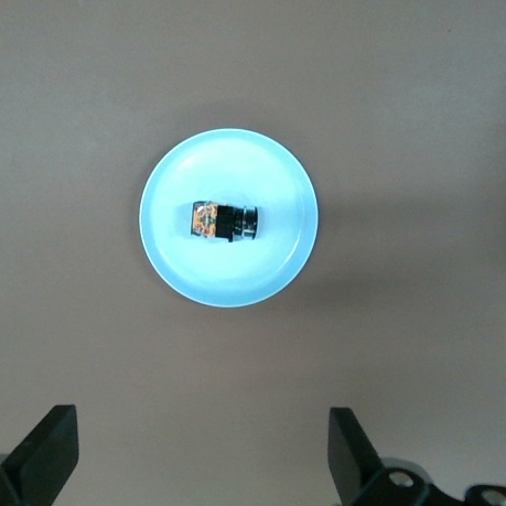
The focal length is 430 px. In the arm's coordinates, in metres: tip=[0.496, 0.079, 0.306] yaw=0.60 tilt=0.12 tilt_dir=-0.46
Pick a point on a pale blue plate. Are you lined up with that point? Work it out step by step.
Pale blue plate: pixel (239, 168)
Where the gripper would land: (203, 272)
Error right in the picture ≈ 0.042 m
Error up in the picture ≈ 0.111 m
Picture right, in the arm's axes = (cos(yaw), sin(yaw)) = (cos(0.60), sin(0.60)) = (0.825, 0.565)
Picture up, in the arm's axes = (-sin(yaw), cos(yaw)) = (-0.565, 0.825)
Move = error right × picture right + error up × picture up = 0.042 × (0.825, 0.565) + 0.111 × (-0.565, 0.825) = (-0.028, 0.115) m
New position = tip + move = (0.496, 0.079) + (-0.028, 0.115) = (0.468, 0.194) m
Length of the move = √((-0.028)² + 0.115²) = 0.118 m
Lined up (within 0.02 m)? 0.118 ≥ 0.02, so no
